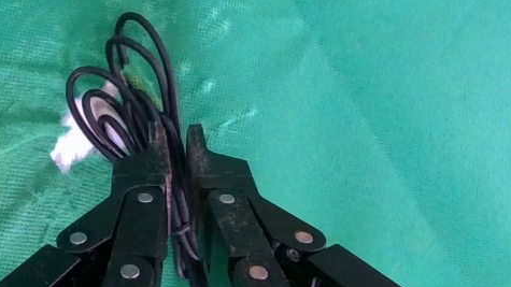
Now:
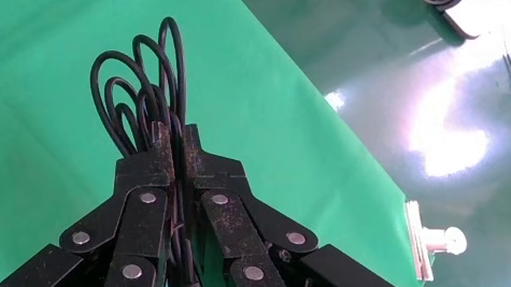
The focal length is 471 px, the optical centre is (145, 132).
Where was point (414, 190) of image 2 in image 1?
out of view
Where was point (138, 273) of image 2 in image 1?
on the gripper
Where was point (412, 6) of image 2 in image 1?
out of view
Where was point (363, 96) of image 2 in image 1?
out of view
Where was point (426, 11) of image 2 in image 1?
out of view
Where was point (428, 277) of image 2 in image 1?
out of view
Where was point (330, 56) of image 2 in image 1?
out of view
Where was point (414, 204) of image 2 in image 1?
out of view
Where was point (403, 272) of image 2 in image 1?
out of view
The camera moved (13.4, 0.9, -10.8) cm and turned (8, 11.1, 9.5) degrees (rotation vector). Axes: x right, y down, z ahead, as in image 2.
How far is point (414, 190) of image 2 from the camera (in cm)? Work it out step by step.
Match in image 1: out of view, so can't triangulate
Depth by eye ≈ 49.4 cm
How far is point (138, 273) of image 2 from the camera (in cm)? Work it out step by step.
Match in image 1: it moves with the camera, so can't triangulate
Depth by eye ≈ 8.8 cm
